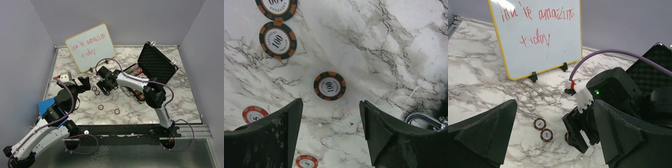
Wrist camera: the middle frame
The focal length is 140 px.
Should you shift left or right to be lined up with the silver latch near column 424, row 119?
Right.

